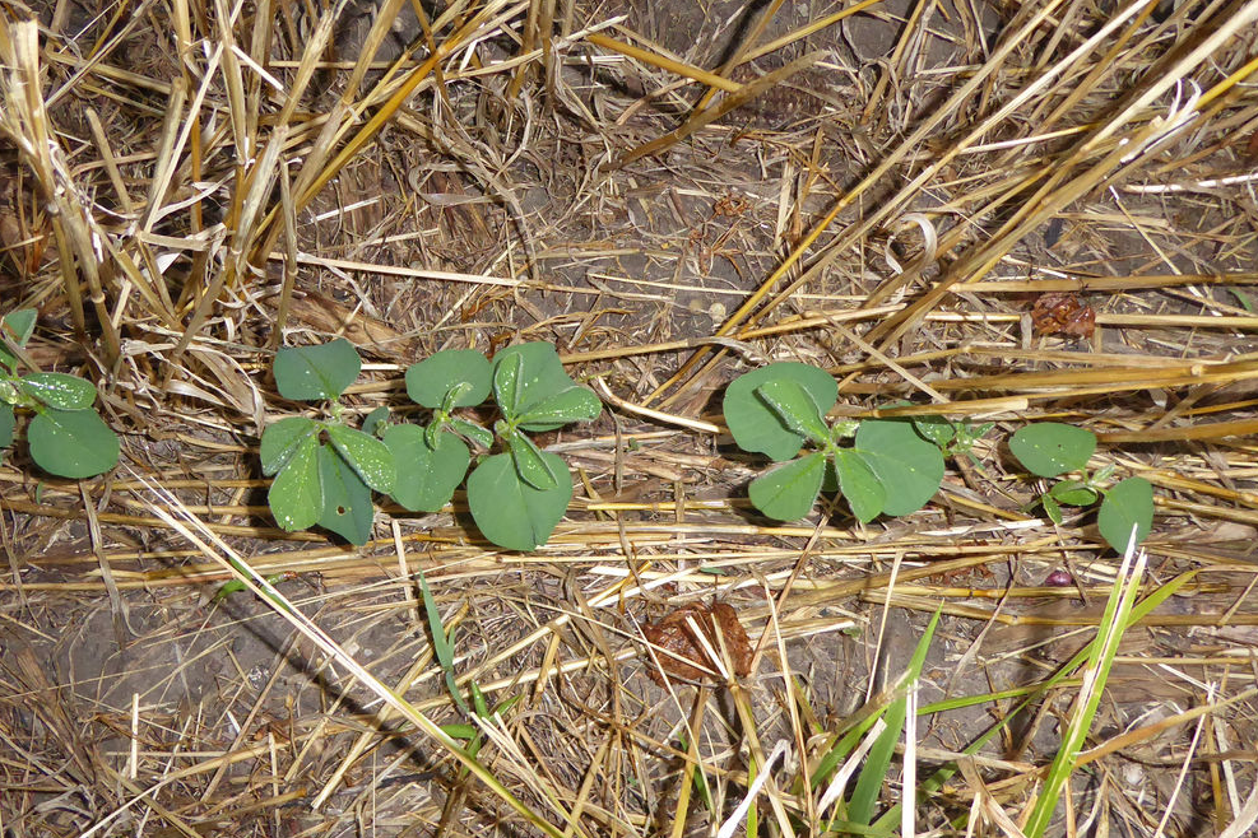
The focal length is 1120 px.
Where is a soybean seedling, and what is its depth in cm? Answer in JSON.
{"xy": [824, 447], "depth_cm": 32.1}
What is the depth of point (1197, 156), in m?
0.37
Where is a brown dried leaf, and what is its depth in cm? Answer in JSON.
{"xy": [700, 642], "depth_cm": 32.6}
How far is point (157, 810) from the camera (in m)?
0.32
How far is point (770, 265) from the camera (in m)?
0.36
